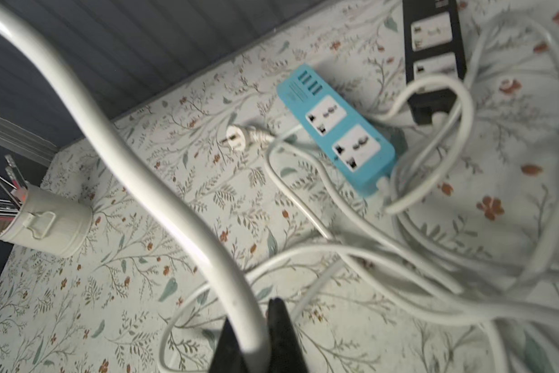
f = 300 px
- estimated width of the blue power strip at pixel (354, 145) (mm): 48
- shallower of the blue power strip at pixel (354, 145) and the pencil cup at pixel (51, 224): blue power strip
- the pencil cup at pixel (51, 224) / the blue power strip at pixel (354, 145) distance (mm): 491
